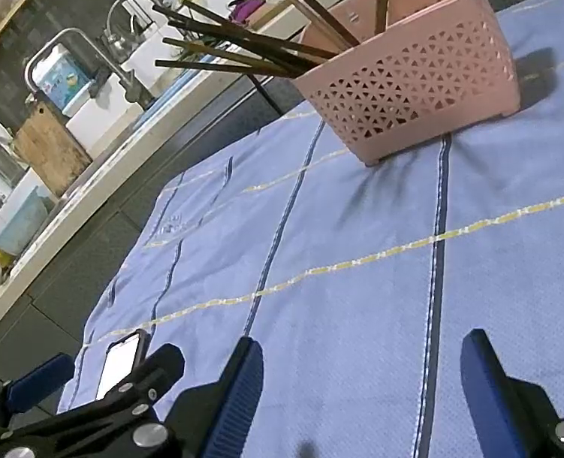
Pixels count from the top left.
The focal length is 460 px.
Query: depth of the point at 136,5
Result: Roughly 126.6 cm
Query: Estimate how far from the lens the point at 533,229 is.
Result: Roughly 23.6 cm
Query: The point at 57,197 is how far from the point at 175,352?
Result: Roughly 139.4 cm
Query: Measured from the camera, is the point at 175,352 farther than the point at 272,412?
Result: Nope
